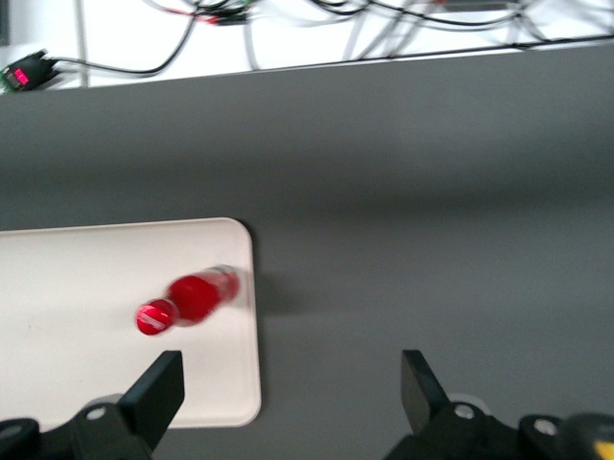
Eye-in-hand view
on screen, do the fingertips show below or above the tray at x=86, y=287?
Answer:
Below
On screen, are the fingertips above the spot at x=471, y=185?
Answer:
No
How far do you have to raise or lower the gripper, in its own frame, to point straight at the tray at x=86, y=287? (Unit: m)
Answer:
0.064 meters down
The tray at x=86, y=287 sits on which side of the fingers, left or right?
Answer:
Left
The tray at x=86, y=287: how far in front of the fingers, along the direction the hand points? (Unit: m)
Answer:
0.325 meters
